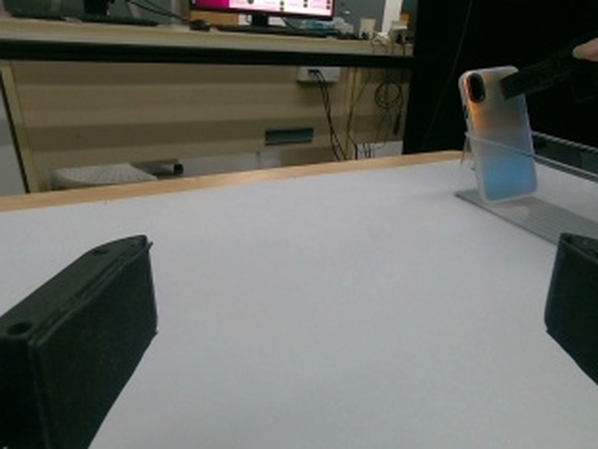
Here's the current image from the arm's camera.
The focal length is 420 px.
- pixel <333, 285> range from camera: 29.6 cm
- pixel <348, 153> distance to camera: 177.0 cm
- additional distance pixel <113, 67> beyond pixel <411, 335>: 98.9 cm
